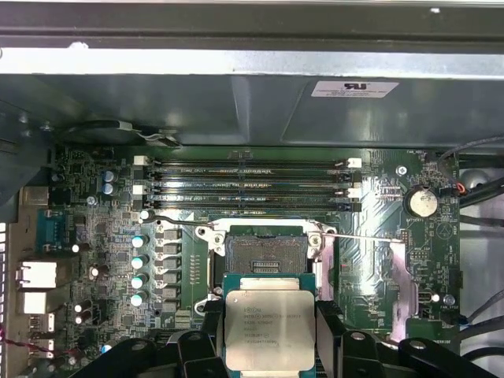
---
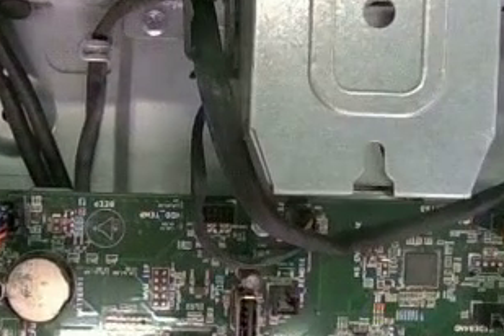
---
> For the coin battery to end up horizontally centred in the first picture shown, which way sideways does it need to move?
Left.
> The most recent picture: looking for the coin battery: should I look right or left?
Left.
